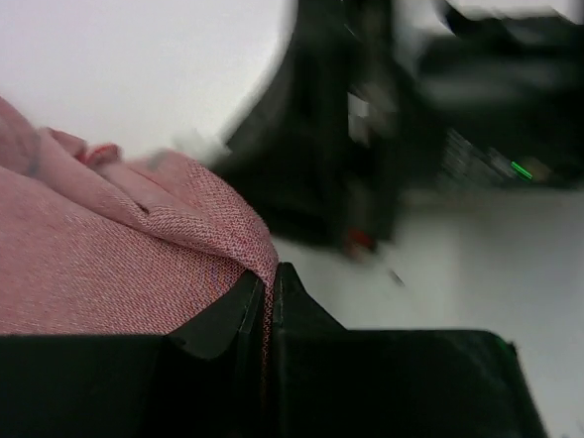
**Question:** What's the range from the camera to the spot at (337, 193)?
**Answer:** Around 15.5cm.

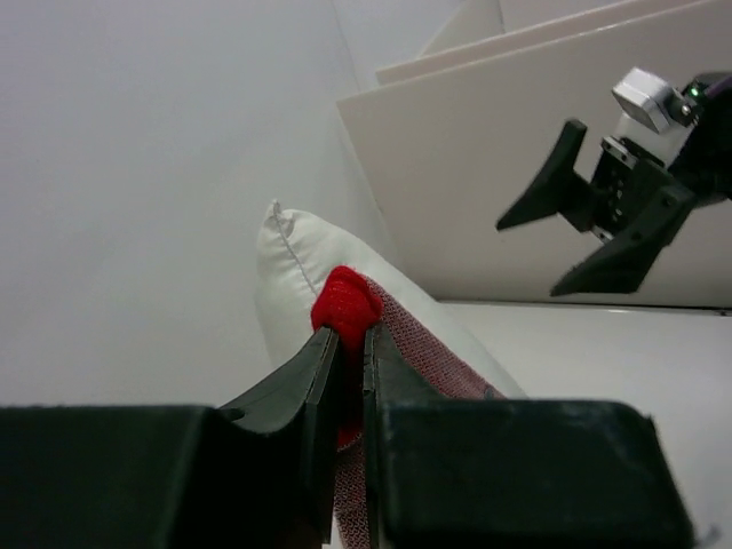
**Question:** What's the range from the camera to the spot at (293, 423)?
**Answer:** Around 6.5cm.

